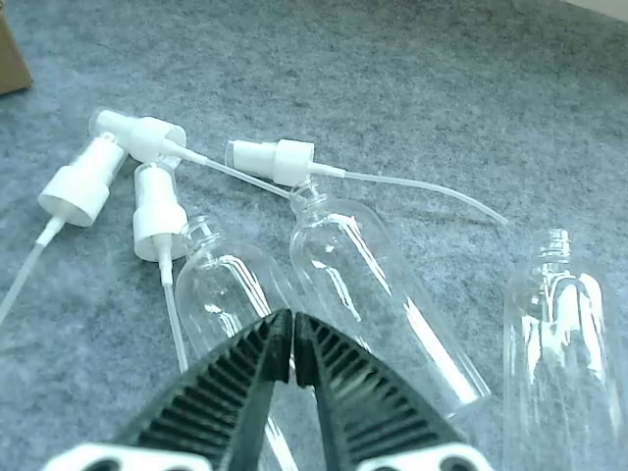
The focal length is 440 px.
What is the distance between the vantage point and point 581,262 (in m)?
0.226

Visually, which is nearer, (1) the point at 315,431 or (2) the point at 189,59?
(1) the point at 315,431

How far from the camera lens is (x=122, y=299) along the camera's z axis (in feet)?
0.592

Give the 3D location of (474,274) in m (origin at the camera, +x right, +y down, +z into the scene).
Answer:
(0.071, 0.018, 0.212)

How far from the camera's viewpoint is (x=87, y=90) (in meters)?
0.238

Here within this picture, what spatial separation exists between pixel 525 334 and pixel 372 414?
0.462ft

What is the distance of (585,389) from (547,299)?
41 mm

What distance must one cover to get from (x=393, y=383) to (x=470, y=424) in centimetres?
10.1

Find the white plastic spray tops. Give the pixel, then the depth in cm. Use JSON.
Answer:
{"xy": [74, 189], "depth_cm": 18.3}

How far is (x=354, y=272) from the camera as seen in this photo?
20.3cm

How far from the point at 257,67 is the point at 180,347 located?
17.5cm

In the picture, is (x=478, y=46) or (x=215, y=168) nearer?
(x=215, y=168)

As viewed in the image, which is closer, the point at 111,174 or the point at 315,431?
the point at 315,431

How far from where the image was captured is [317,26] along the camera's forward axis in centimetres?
29.9

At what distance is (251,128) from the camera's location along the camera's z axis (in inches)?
9.49

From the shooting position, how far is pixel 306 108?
256mm

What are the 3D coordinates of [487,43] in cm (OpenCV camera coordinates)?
(11.5, -13.7, 31.6)

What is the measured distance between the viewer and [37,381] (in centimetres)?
16.0
